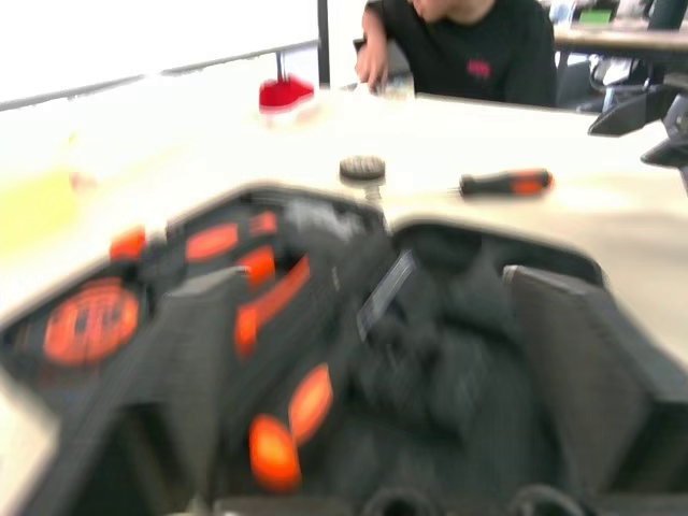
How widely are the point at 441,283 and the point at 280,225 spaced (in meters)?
0.13

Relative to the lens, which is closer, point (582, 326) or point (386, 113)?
point (582, 326)

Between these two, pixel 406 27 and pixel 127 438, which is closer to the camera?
pixel 127 438

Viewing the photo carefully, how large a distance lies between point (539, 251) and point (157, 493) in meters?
0.28

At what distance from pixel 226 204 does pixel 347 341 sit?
7.42 inches

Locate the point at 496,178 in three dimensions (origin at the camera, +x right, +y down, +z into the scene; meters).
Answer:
(0.152, -0.082, 0.417)

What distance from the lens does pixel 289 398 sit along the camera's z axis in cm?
18.9

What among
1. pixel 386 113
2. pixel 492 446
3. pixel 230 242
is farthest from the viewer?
pixel 386 113

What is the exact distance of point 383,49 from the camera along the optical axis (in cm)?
100.1

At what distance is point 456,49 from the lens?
0.86 m

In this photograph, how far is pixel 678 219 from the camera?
1.208 feet

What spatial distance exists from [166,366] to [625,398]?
0.232ft

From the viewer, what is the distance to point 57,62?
76.1 centimetres

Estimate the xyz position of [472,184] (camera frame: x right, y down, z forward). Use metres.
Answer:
(0.128, -0.076, 0.415)

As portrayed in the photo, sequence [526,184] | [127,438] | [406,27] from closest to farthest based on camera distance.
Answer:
[127,438] < [526,184] < [406,27]

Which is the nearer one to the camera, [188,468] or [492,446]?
[188,468]

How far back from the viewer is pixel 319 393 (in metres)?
0.19

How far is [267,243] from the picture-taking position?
30.6 cm

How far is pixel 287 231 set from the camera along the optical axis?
31.8cm

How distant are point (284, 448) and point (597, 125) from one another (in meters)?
0.35

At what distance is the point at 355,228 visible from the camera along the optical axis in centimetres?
32.2

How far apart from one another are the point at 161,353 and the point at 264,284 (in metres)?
0.20

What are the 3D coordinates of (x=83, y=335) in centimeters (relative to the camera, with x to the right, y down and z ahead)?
(-13.7, 3.9, 22.3)
